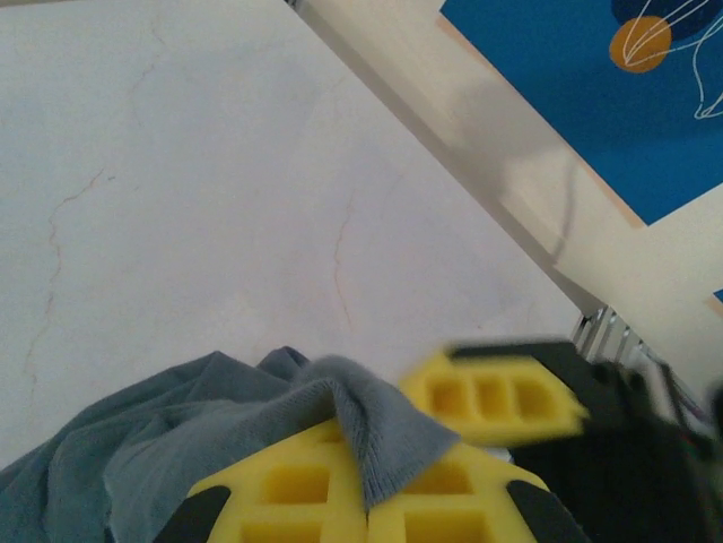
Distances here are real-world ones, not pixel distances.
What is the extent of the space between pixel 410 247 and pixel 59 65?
423 millimetres

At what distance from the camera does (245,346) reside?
1.304 ft

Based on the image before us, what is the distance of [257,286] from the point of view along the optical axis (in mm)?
431

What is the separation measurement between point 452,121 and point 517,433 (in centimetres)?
63.8

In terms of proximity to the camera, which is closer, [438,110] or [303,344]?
[303,344]

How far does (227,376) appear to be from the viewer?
33.6 cm

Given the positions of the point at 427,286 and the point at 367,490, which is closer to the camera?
the point at 367,490

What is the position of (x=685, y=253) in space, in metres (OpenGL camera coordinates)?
(0.429, 0.022, -0.584)

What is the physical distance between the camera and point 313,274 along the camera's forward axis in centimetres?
46.7

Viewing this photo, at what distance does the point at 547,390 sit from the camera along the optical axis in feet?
0.408

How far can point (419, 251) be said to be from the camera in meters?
0.554

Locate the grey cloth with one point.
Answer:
[171, 430]

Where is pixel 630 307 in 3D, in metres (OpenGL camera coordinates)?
(0.406, -0.055, -0.666)

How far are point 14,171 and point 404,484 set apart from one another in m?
0.452

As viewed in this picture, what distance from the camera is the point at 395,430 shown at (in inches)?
2.97

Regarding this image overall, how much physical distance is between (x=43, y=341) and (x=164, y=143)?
23.0cm

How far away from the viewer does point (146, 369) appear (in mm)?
352

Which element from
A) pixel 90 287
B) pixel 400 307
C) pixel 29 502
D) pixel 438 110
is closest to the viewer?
pixel 29 502
